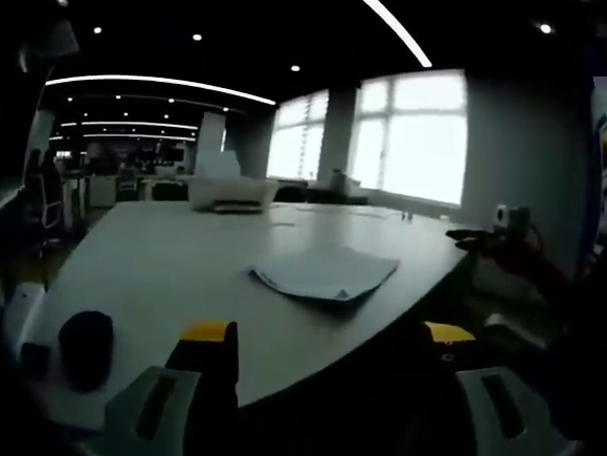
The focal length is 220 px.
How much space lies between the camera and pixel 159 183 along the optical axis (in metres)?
2.833

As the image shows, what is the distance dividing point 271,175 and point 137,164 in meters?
3.968

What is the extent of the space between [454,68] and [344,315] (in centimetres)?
318.9

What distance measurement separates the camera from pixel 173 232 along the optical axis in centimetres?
54.3

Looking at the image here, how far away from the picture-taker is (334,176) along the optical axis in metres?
2.786

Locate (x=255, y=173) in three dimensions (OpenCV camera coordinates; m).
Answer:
(-1.217, -1.362, 5.392)

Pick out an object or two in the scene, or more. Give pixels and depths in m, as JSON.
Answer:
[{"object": "white printer", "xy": [231, 193], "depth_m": 0.977}, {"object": "big pale table", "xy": [169, 264], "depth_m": 0.352}]

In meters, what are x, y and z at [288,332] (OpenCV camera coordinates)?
(-0.019, 0.121, 0.236)

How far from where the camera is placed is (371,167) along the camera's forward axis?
2948mm

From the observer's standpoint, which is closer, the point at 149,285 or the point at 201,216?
the point at 149,285

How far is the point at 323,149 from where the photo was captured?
3576 mm

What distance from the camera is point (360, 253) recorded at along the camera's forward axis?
0.580 metres

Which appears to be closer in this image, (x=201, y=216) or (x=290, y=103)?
(x=201, y=216)

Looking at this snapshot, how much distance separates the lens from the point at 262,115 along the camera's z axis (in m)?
5.232

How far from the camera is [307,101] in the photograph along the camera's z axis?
3.926 m

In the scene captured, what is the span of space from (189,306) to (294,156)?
13.893 ft

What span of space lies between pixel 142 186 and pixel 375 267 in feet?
13.020

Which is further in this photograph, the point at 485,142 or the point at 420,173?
the point at 420,173
